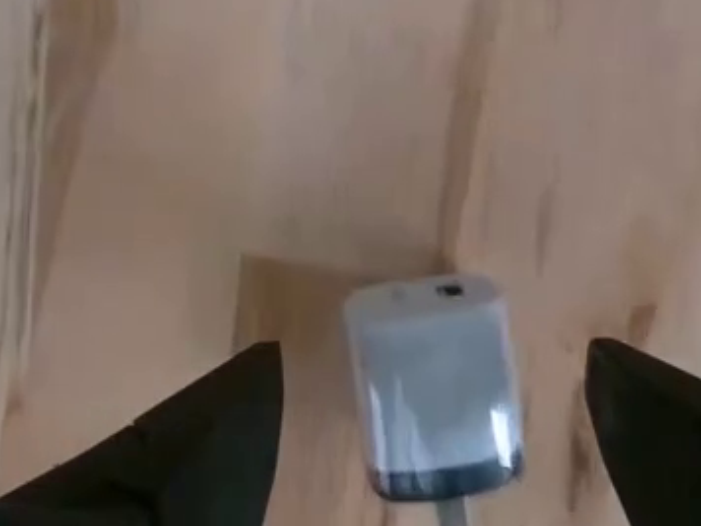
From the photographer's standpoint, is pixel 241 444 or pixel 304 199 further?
pixel 304 199

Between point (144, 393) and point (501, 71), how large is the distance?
0.344ft

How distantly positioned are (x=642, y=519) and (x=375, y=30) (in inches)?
3.89

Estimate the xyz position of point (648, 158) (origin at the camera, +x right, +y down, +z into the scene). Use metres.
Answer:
(0.061, -0.021, 0.127)

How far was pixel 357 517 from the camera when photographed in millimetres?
149

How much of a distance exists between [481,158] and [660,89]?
0.125 ft

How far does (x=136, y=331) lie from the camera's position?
0.476 feet

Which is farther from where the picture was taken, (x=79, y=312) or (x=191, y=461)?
(x=79, y=312)

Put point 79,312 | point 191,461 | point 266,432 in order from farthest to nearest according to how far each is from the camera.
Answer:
point 79,312 > point 266,432 > point 191,461

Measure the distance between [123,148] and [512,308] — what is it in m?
0.089

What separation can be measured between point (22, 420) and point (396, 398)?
9.4 cm

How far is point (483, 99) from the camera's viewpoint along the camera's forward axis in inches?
5.03

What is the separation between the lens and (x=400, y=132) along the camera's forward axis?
131 mm

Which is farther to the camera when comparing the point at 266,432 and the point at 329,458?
the point at 329,458

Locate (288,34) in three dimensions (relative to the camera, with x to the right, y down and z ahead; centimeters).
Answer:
(-1.2, -4.6, 12.9)

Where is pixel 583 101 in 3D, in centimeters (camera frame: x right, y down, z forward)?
(4.7, -3.3, 12.6)

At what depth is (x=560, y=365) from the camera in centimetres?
13.7

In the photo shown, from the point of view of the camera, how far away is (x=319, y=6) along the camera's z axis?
12.8cm

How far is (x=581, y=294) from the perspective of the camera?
13.3cm

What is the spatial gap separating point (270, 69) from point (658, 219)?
8.6 centimetres

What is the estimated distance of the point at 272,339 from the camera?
142 mm

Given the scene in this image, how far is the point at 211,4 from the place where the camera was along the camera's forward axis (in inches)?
5.11

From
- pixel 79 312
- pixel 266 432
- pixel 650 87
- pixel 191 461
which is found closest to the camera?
pixel 191 461
